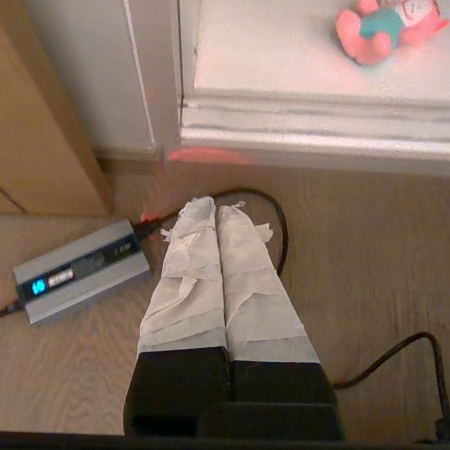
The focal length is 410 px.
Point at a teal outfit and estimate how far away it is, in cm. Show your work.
Pixel: (382, 20)
Edge pixels: (363, 18), (401, 30)
Apparent size = sqrt((401 - 363)**2 + (30 - 18)**2) = 40 px
True size ~ 6.5 cm
Depth = focal length * true size / apparent size = 410 * 6.5 / 40 = 66.6 cm
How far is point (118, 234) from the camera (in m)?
0.688
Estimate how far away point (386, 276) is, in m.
0.692
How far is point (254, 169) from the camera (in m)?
0.764
